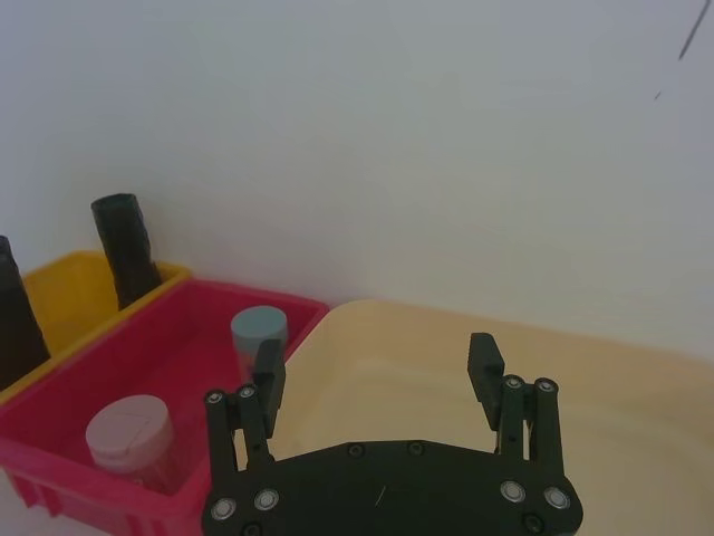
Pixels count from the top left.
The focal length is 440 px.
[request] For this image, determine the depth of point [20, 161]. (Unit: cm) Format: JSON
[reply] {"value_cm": 52.9}
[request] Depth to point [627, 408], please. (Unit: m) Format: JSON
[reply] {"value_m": 0.380}
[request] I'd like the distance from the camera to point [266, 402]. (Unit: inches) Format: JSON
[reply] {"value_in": 5.8}
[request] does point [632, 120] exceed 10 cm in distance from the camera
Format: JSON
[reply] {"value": true}
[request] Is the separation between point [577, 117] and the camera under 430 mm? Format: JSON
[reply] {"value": true}
